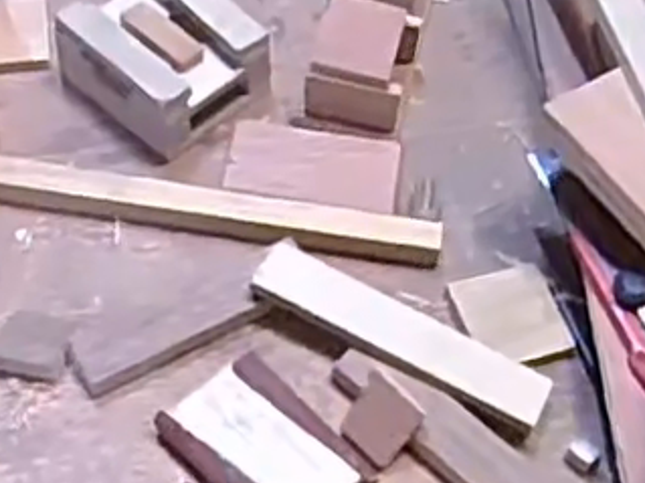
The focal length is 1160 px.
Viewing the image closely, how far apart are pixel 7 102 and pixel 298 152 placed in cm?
19.1

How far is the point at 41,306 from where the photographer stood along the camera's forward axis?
2.164 feet

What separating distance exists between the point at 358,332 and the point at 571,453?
0.134m

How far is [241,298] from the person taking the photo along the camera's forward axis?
660mm

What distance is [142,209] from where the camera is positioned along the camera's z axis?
703 millimetres

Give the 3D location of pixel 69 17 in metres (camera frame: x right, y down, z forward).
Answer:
(-0.153, -0.136, 0.711)

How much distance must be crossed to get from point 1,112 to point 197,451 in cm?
27.6

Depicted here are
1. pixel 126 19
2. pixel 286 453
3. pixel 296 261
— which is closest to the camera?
pixel 286 453

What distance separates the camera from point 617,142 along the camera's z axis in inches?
25.09

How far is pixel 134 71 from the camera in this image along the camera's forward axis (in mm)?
705

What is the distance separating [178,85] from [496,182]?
0.208 metres

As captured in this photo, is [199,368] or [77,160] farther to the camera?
[77,160]

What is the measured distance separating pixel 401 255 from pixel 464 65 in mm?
172

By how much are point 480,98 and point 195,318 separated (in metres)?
0.259

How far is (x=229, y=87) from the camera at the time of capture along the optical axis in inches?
28.66

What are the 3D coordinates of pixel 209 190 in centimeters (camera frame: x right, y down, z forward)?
(-6.9, -3.1, 71.1)

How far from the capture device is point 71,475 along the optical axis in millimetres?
610

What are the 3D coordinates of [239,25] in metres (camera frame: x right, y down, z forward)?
(-0.051, -0.134, 0.722)

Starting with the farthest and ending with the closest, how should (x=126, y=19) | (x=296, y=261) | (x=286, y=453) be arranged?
(x=126, y=19) > (x=296, y=261) > (x=286, y=453)

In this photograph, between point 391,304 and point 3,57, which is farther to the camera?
point 3,57

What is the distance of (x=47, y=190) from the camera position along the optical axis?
2.319 ft

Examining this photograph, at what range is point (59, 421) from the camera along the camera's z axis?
0.626 metres

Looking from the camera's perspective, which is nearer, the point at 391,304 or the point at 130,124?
the point at 391,304
